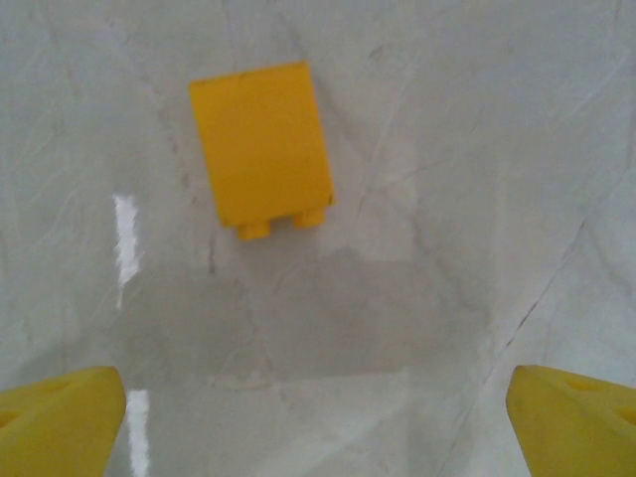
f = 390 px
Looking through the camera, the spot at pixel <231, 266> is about 4.7 inches away.
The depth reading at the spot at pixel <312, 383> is 4.9 inches.
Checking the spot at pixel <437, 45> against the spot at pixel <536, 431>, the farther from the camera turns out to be the spot at pixel <437, 45>.
